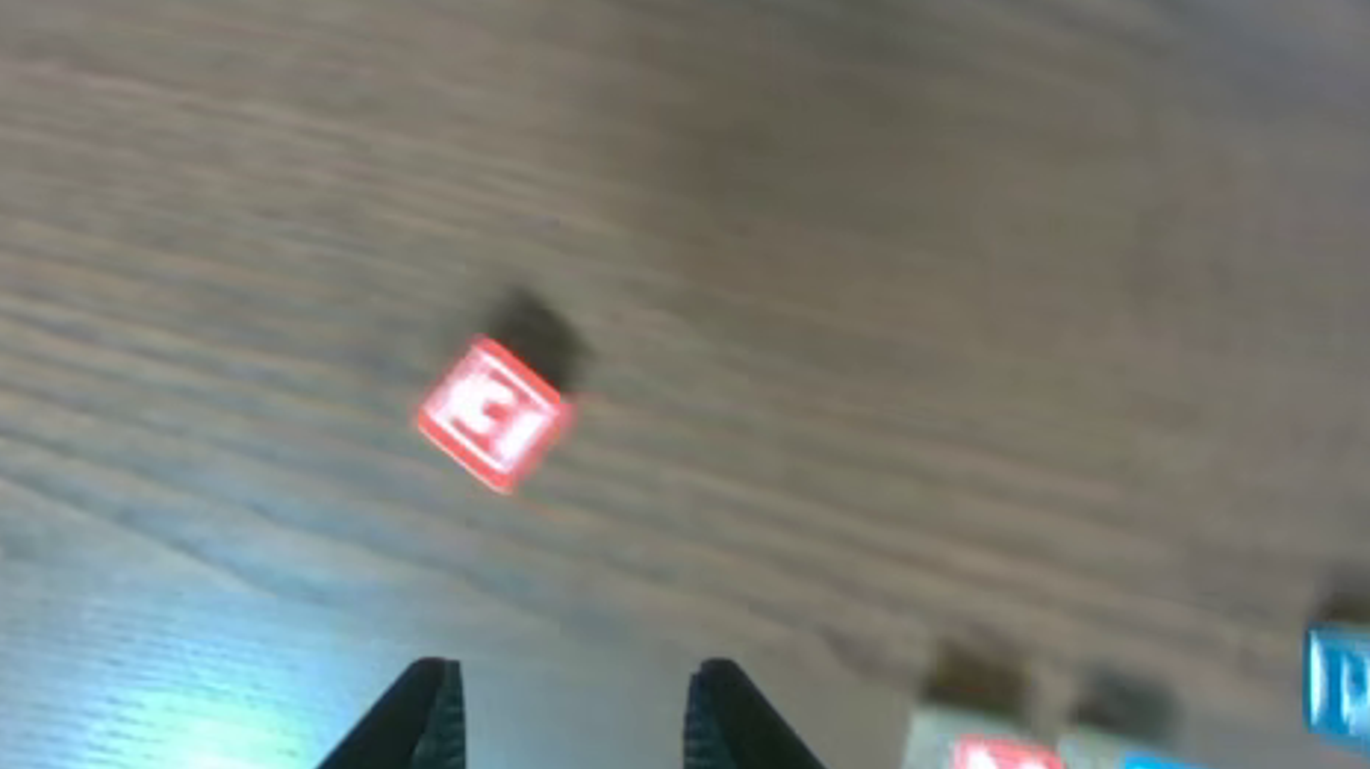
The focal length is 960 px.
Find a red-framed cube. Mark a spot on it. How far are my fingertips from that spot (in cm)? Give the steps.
Where the fingertips would meet: pixel (558, 708), depth ≈ 9.5 cm
Red-framed cube: pixel (496, 413), depth ≈ 25.0 cm
Forward = object depth − fingertip depth = 25.0 − 9.5 = 15.5 cm
Right of the fingertips ≈ -1.8 cm
Down from the fingertips ≈ -2.2 cm
Distance = √(forward² + right² + down²) = √(15.5² + (-1.8)² + (-2.2)²) = 15.8 cm
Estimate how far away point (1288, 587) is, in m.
0.294
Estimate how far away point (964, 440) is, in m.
0.290
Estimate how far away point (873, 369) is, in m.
0.289
